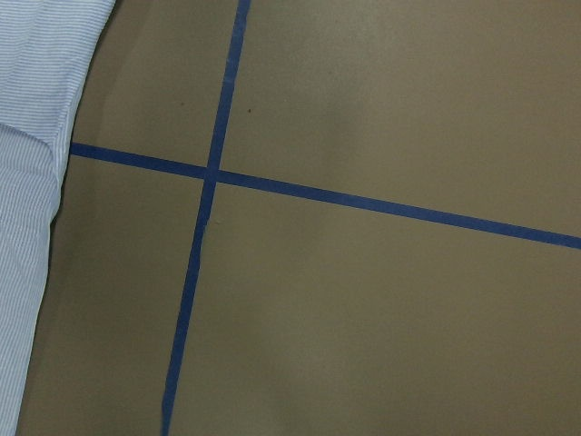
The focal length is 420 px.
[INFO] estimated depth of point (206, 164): 34.2 centimetres
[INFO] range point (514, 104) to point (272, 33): 21.5 centimetres
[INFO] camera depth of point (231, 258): 34.5 centimetres
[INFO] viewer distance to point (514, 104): 36.2 centimetres
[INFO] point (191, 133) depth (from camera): 34.1 centimetres
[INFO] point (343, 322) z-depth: 35.3 centimetres
